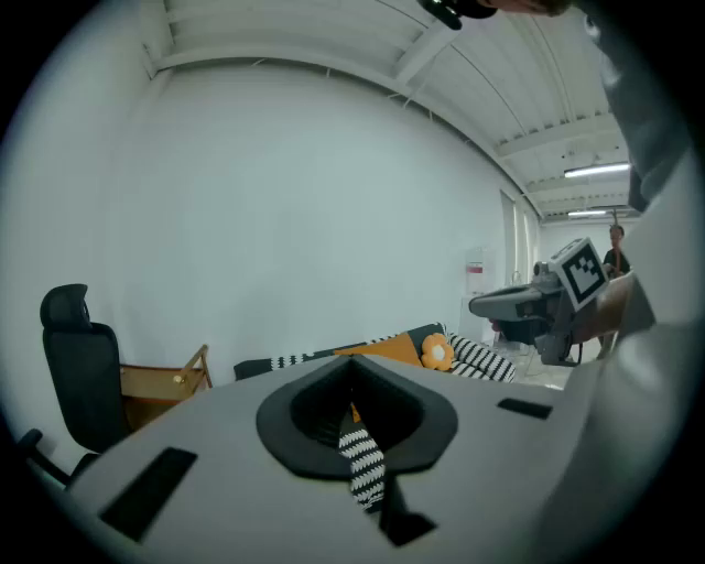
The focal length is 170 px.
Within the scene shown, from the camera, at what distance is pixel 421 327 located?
4.229 ft

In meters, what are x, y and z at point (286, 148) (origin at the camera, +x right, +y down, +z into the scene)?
(-0.397, -0.790, 0.831)

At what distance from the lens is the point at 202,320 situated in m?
0.704

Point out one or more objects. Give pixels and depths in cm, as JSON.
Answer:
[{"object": "orange flower pillow", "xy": [437, 351], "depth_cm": 116.0}]

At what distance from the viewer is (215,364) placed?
2.392 ft

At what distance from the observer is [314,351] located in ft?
3.132

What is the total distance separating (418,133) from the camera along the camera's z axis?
1.244 m

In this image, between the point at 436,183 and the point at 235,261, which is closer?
the point at 235,261

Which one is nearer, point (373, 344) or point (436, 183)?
point (373, 344)

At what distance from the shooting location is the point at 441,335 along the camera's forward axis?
124.0cm

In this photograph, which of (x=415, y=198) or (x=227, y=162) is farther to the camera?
(x=415, y=198)

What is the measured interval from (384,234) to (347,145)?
2.240 ft

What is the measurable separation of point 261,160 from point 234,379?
129.7 centimetres

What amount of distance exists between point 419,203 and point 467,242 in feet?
2.544

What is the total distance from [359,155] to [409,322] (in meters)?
1.297

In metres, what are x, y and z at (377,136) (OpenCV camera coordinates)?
(0.201, -1.114, 1.075)

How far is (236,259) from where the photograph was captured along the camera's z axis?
0.774m

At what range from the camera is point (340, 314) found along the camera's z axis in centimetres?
101.8
